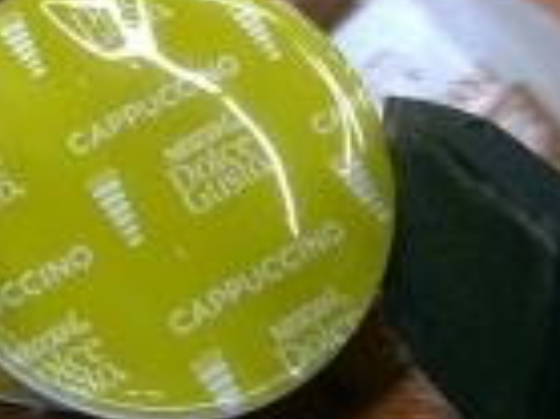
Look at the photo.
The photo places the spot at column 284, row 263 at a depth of 0.086 meters.
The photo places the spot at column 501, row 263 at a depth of 0.078 meters.
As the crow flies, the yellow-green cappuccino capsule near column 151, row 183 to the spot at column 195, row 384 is 0.019 meters.
